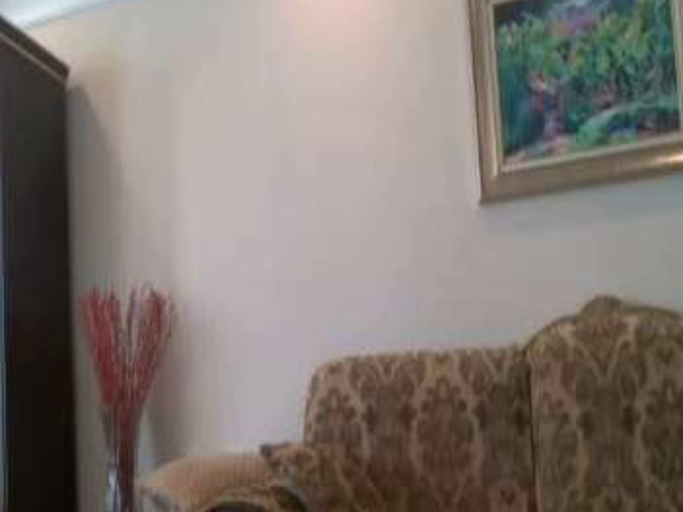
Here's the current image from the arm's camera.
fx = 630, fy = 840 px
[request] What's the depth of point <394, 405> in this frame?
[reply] 2.00 m
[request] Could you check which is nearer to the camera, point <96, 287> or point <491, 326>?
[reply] point <491, 326>
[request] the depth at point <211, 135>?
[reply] 2.66 m
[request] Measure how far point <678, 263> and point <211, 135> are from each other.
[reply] 1.79 m
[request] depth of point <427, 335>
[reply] 2.30 m
